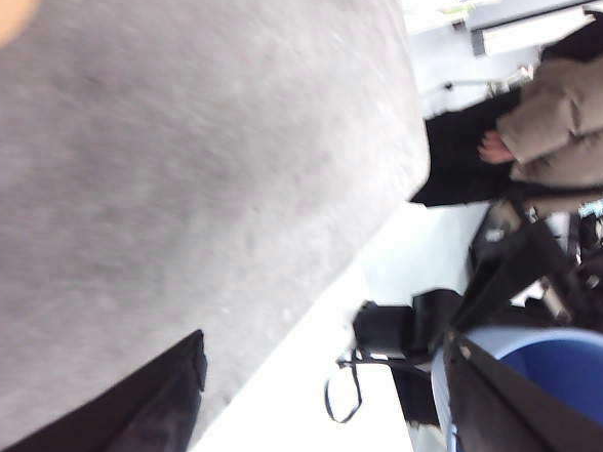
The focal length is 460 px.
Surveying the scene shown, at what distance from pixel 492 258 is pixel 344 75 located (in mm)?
358

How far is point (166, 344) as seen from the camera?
33.0 cm

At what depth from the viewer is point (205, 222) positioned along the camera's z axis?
36.8 cm

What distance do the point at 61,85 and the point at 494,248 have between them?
0.933 ft

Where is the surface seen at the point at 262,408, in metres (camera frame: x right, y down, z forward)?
(-0.034, 0.160, 0.409)

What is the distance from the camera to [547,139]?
4.260 ft

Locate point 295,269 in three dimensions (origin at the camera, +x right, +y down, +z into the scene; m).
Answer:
(-0.006, 0.043, 0.465)

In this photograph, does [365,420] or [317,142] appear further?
[365,420]

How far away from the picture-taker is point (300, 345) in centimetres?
46.5

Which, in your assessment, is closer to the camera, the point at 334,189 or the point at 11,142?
the point at 11,142

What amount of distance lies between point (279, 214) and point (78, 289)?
8.13 inches

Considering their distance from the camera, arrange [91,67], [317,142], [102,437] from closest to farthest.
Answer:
1. [102,437]
2. [91,67]
3. [317,142]

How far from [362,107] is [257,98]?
0.225 metres

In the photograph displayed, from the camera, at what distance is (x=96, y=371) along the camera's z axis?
0.939 feet

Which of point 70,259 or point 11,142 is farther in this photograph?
point 70,259

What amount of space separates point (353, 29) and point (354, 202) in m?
0.229

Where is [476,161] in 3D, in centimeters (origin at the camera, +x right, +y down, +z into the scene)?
(58.2, -21.5, 153.2)

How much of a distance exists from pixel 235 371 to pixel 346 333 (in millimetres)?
189

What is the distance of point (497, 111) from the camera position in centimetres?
148.1

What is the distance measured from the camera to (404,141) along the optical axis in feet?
2.436

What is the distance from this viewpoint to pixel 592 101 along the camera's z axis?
1211 mm

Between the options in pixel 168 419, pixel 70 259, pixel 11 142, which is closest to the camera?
pixel 168 419

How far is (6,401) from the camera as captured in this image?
0.802 ft
